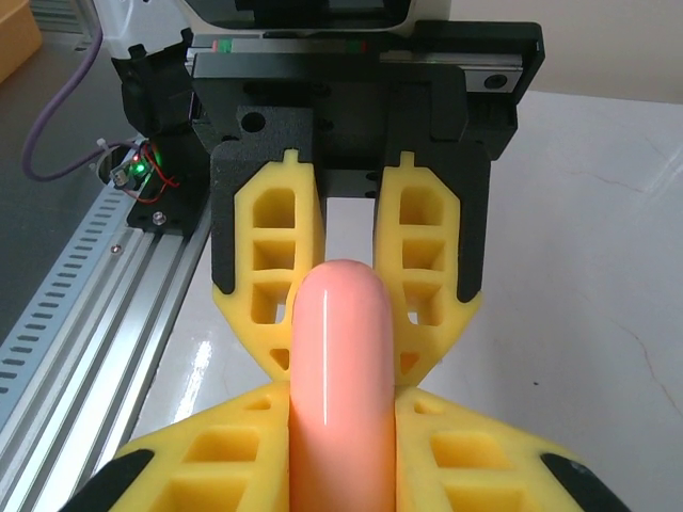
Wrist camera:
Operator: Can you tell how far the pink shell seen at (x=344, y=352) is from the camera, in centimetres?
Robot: Approximately 7.8 cm.
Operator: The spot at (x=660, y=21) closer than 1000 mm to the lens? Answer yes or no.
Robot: yes
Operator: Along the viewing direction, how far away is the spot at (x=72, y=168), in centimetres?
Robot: It's about 45.9 cm away.
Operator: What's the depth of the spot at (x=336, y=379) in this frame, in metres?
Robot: 0.076 m or so.
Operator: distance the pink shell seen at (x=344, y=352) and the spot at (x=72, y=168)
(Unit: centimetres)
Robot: Close to 49.6 cm.
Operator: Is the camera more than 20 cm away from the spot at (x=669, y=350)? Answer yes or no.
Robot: yes
